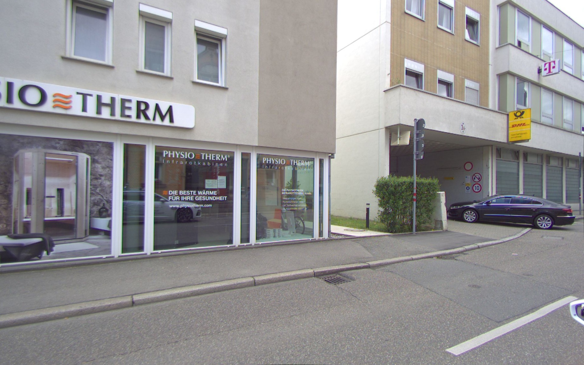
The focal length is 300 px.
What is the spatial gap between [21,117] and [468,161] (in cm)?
2073

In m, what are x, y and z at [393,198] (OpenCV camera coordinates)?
(3.29, 0.43, 9.90)

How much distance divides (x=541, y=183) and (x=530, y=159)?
224 cm

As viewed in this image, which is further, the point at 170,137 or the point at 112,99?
the point at 170,137

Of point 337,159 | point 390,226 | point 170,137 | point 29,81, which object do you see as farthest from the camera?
point 337,159

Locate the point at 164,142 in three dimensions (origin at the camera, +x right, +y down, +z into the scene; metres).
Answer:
(-2.98, -0.93, 6.87)

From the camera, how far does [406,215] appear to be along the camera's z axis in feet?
37.2

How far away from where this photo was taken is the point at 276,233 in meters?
8.69

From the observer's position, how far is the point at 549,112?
67.1 feet

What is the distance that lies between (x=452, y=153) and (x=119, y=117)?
63.9ft

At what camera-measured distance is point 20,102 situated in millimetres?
5385

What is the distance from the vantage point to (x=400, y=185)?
9868 mm

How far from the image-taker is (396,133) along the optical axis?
1301cm

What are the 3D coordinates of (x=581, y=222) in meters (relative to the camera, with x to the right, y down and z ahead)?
(13.78, 1.74, 14.36)

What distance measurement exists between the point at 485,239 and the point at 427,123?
20.3 ft

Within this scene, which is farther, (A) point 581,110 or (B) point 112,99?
(A) point 581,110

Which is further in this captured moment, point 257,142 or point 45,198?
point 257,142

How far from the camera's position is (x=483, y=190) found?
17991 millimetres

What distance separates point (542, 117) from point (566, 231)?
46.2 ft

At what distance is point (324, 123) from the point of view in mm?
8963

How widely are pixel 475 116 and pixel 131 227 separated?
53.9ft

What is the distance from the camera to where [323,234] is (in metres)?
9.16

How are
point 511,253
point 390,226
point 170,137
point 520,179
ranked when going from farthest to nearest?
point 520,179 > point 390,226 > point 511,253 > point 170,137
